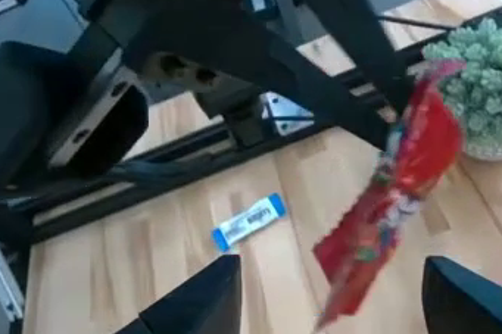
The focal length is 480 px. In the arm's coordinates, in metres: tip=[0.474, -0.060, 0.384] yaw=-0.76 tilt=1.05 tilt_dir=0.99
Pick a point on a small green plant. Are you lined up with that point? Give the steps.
Small green plant: pixel (501, 75)
Spot straight below the gripper: (345, 282)
Offset right in the picture ~ 0.119 m
Offset up in the picture ~ 0.324 m
Picture right, in the arm's axes = (cos(yaw), sin(yaw)) = (cos(-0.76), sin(-0.76)) = (0.725, -0.689)
Picture up, in the arm's axes = (-sin(yaw), cos(yaw)) = (0.689, 0.725)
Move = offset right * picture right + offset up * picture up = 0.119 * (0.725, -0.689) + 0.324 * (0.689, 0.725) = (0.310, 0.153) m
Goal = tip + move = (0.474, -0.060) + (0.310, 0.153) = (0.784, 0.093) m
Distance to move = sqrt(0.310**2 + 0.153**2) = 0.346 m
Lined up (within 0.02 m)? 0.346 >= 0.02, so no
